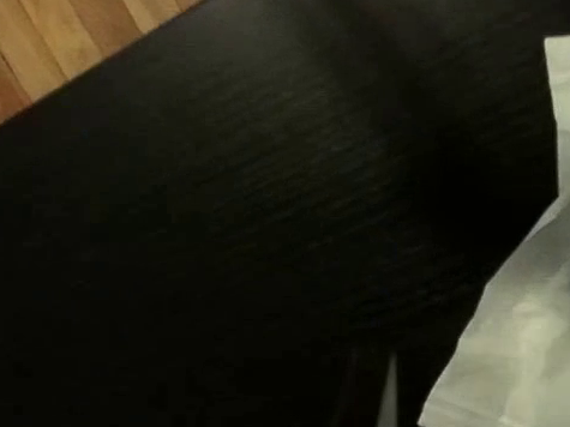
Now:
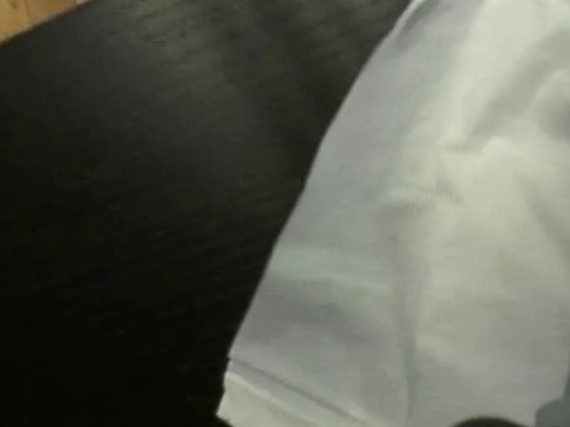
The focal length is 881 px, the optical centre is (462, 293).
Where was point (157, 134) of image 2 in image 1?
[258, 114]
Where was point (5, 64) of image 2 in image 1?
[122, 68]
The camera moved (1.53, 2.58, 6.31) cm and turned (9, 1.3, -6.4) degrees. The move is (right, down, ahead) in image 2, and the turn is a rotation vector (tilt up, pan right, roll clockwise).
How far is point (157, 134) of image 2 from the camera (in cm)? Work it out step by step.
Same point in image 1: (258, 114)
Lens distortion: small
Corrected for the turn = (258, 114) rotated by (-9, -1.3, 6.4) degrees = (255, 232)
Disparity in x = 255 - 157 = 98 px
Pixels from centre = 255 - 462 = -207 px
Depth = (focal length * move right - pixels from centre * move ahead) / disparity = (881 * 1.53 - (-207) * 6.31) / 98 = (1347.93 - (-1306.17)) / 98 = 2654.1 / 98 = 27.1 cm
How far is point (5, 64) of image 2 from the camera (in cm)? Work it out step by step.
Same point in image 1: (122, 68)
Lens distortion: small
Corrected for the turn = (122, 68) rotated by (-9, -1.3, 6.4) degrees = (129, 173)
Disparity in x = 129 - 5 = 124 px
Pixels from centre = 129 - 462 = -333 px
Depth = (focal length * move right - pixels from centre * move ahead) / disparity = (881 * 1.53 - (-333) * 6.31) / 124 = (1347.93 - (-2101.23)) / 124 = 3449.16 / 124 = 27.8 cm
